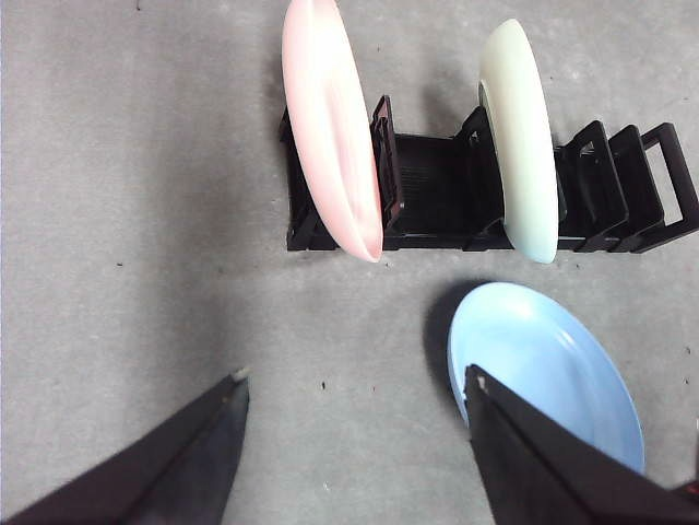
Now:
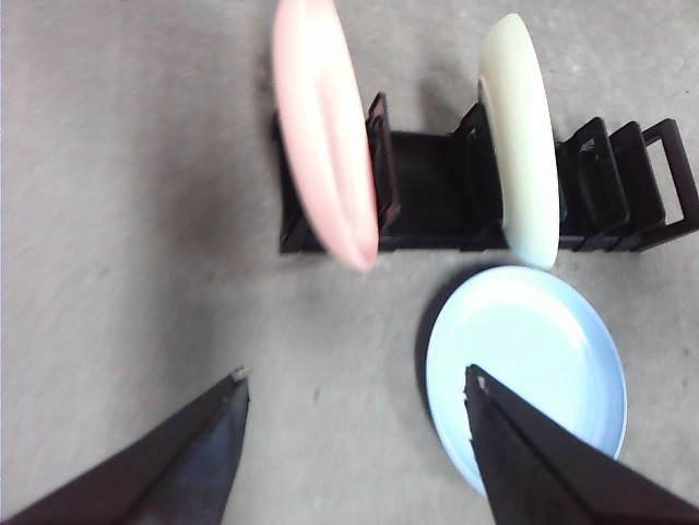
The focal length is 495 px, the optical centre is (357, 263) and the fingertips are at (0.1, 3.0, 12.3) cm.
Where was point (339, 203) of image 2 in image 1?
[345, 201]
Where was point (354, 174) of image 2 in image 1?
[360, 174]
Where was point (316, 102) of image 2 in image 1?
[323, 98]
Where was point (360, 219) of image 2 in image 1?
[366, 217]
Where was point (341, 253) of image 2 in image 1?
[347, 248]
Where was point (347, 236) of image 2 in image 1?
[354, 233]
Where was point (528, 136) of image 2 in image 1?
[527, 139]
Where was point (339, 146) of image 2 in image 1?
[345, 144]
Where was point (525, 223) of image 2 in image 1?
[526, 224]
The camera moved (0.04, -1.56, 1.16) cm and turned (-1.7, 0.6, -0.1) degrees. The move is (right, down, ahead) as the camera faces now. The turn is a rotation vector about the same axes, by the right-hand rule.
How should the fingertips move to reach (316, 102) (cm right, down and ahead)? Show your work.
In image 1: (323, 98)
Lens distortion: small
With the camera's turn undone = (323, 98) rotated by (1.7, -0.6, 0.1) degrees = (318, 81)
Parallax in y = 81 - 102 = -21 px
Pixels from centre = 81 - 263 = -182 px
Depth = (focal length * move down - pixels from centre * move ahead) / parallax = (495 * (-1.56) - (-182) * 1.16) / (-21) = (-772.2 - (-211.12)) / (-21) = -561.08 / (-21) = 26.7 cm
Right of the camera = (x - centre x) * depth / focal length = (316 - 357) * 26.7 / 495 = -2.2 cm
Down from the camera = (y - centre y) * depth / focal length = (102 - 263) * 26.7 / 495 = -8.7 cm
Offset = (right, down, depth) - fingertips = (-2.2, -8.7, 26.7) - (0.1, 3.0, 12.3) = (-2.3, -11.7, 14.4) cm
Between the fingers? no
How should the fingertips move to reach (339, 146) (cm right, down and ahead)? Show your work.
In image 1: (345, 144)
Lens distortion: small
With the camera's turn undone = (345, 144) rotated by (1.7, -0.6, 0.1) degrees = (340, 128)
Parallax in y = 128 - 146 = -18 px
Pixels from centre = 128 - 263 = -135 px
Depth = (focal length * move down - pixels from centre * move ahead) / parallax = (495 * (-1.56) - (-135) * 1.16) / (-18) = (-772.2 - (-156.6)) / (-18) = -615.6 / (-18) = 34.2 cm
Right of the camera = (x - centre x) * depth / focal length = (339 - 357) * 34.2 / 495 = -1.2 cm
Down from the camera = (y - centre y) * depth / focal length = (146 - 263) * 34.2 / 495 = -8.1 cm
Offset = (right, down, depth) - fingertips = (-1.2, -8.1, 34.2) - (0.1, 3.0, 12.3) = (-1.3, -11.1, 21.9) cm
Between the fingers? no
